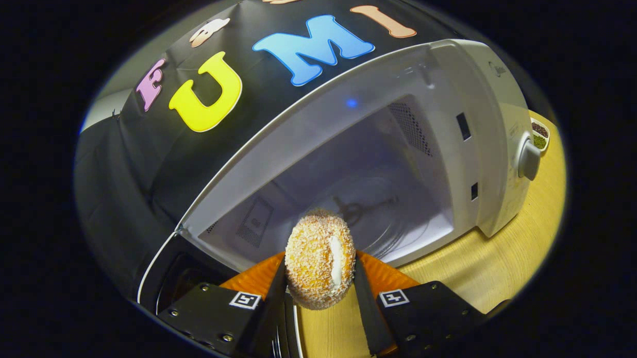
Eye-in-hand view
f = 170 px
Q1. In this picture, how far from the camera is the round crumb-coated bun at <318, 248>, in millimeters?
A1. 107 mm

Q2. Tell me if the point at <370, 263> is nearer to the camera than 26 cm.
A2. yes

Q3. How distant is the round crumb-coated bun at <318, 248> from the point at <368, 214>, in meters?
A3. 0.178 m

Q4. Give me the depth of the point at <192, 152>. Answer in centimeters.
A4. 47.5 cm

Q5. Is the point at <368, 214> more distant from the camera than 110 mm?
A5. yes

